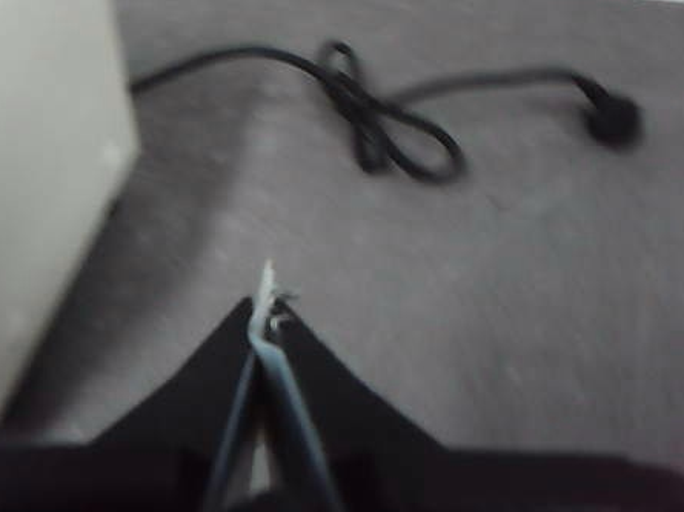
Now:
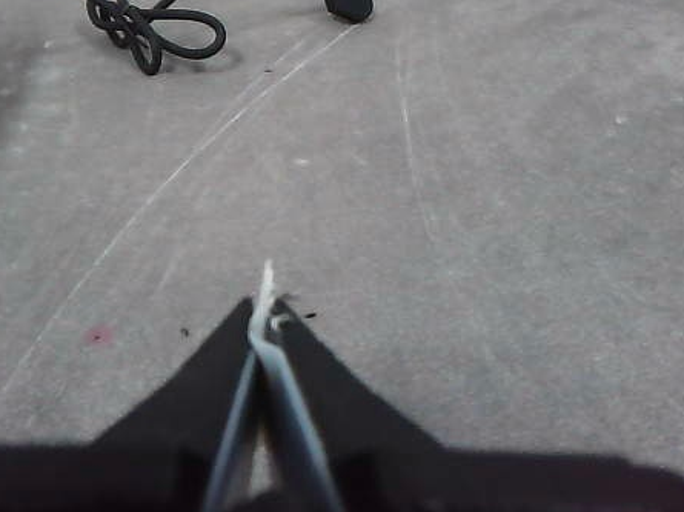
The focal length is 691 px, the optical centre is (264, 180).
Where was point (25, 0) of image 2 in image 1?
[251, 8]
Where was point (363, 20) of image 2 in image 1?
[623, 146]
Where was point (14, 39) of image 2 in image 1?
[235, 71]
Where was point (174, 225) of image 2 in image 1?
hidden
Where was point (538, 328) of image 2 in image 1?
out of view
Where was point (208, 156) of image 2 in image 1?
[414, 332]
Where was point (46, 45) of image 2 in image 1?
[265, 90]
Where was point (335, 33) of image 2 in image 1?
[586, 159]
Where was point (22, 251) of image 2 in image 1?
hidden
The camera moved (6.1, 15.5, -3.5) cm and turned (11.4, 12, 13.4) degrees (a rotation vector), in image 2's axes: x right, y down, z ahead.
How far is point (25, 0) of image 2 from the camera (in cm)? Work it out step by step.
Match in image 1: (251, 8)
Lens distortion: small
With the camera's turn undone = (251, 8) rotated by (-11.4, -12, -13.4) degrees = (83, 170)
Parallax in y = 170 − 0 = 170 px
Pixels from centre = 170 − 180 = -10 px
Depth = (focal length × move down − pixels from centre × move ahead) / parallax = (691 × 15.5 − (-10) × (-3.5)) / 170 = (10710.5 − 35) / 170 = 10675.5 / 170 = 62.8 cm
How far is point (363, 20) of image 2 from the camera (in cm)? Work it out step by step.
Match in image 1: (623, 146)
Lens distortion: small
With the camera's turn undone = (623, 146) rotated by (-11.4, -12, -13.4) degrees = (455, 221)
Parallax in y = 221 − 20 = 201 px
Pixels from centre = 221 − 180 = 41 px
Depth = (focal length × move down − pixels from centre × move ahead) / parallax = (691 × 15.5 − 41 × (-3.5)) / 201 = (10710.5 − (-143.5)) / 201 = 10854 / 201 = 54.0 cm
